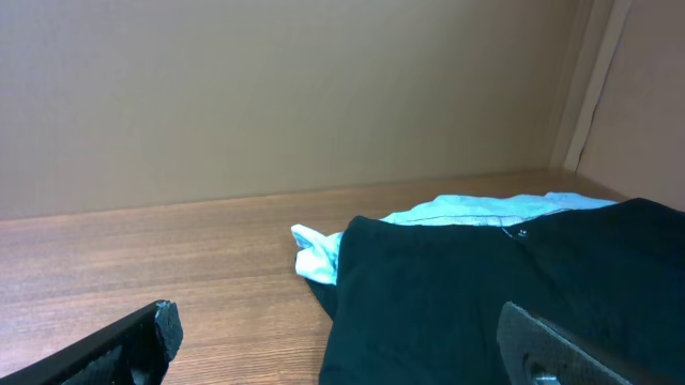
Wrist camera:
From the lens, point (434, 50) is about 556 mm away.
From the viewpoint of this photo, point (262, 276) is 417 mm away.
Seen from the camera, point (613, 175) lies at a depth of 599 mm.
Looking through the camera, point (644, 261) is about 371 mm away.
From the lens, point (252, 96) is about 549 mm away.
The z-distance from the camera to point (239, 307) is 371 mm.
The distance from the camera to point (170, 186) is 595 mm.
